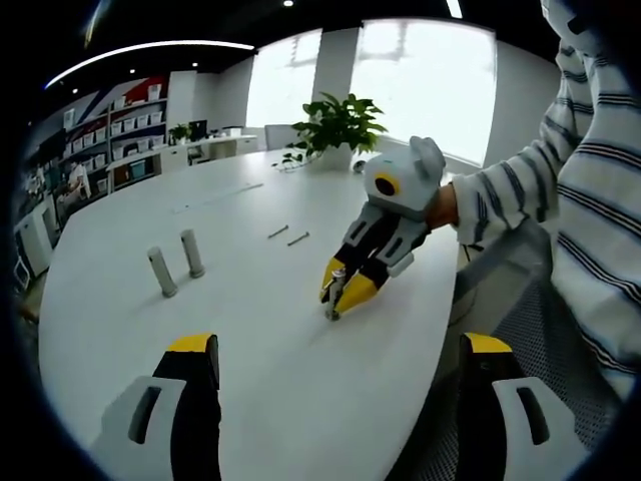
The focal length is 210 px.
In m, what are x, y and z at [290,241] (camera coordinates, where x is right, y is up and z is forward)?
(-0.076, 0.007, 0.357)

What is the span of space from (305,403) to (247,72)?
5.033 m

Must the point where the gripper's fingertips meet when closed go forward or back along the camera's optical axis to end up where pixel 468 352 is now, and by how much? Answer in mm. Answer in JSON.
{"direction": "back", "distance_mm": 37}

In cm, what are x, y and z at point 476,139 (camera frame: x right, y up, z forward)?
(154.2, 115.3, 173.6)

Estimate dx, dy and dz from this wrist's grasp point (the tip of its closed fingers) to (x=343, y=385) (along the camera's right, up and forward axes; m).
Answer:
(0.003, -0.068, 0.046)

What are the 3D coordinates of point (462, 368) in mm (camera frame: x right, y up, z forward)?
(60, -58, 74)

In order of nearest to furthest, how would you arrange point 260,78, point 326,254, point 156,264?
1. point 156,264
2. point 326,254
3. point 260,78

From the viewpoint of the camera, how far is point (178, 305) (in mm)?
201

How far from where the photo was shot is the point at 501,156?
1.598 metres

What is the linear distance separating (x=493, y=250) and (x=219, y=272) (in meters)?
0.417

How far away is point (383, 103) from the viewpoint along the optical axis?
211.9cm

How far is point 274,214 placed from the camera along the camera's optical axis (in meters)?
0.437

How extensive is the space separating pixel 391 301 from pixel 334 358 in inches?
4.42

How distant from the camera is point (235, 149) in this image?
2712mm

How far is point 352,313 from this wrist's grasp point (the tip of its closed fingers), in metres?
0.127

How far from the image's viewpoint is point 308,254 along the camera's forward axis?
1.083ft

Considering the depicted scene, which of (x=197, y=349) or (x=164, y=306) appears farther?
(x=164, y=306)

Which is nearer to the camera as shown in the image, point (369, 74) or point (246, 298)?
point (246, 298)

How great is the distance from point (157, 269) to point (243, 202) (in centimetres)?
32.1

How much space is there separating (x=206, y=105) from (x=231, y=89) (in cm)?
96.1

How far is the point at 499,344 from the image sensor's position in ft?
0.245

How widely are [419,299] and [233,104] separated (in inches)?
201.41

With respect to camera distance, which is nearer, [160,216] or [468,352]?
[468,352]

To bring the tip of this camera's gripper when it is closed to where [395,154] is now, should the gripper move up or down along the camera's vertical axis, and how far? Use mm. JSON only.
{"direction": "up", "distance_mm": 148}

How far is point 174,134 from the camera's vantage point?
2.103 m

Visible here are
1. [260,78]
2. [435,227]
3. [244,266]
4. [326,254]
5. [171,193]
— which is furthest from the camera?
[260,78]

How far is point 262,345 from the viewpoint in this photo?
0.186 m
